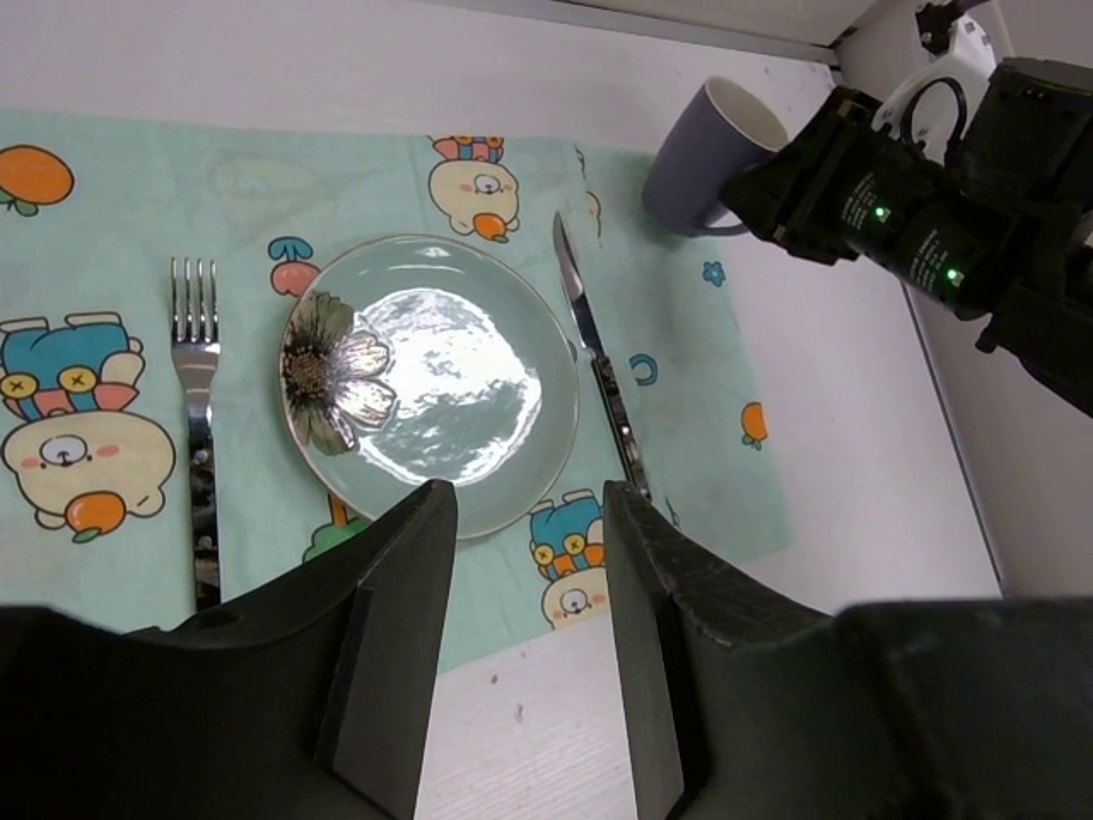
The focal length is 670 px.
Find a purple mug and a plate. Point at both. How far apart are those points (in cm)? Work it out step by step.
Purple mug: at (726, 132), depth ~ 47.0 cm
Plate: at (427, 363), depth ~ 44.1 cm
Offset across the image ~ 26.4 cm
Depth offset = 47.0 - 44.1 = 2.9 cm
Distance = sqrt(offset across the image**2 + depth offset**2) = sqrt(26.4**2 + 2.9**2) = 26.6 cm
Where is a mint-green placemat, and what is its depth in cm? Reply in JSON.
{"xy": [108, 197], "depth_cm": 37.4}
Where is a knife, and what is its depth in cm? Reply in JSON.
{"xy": [571, 277], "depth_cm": 51.3}
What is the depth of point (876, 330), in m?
0.70
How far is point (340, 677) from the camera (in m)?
0.07
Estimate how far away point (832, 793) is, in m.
0.04
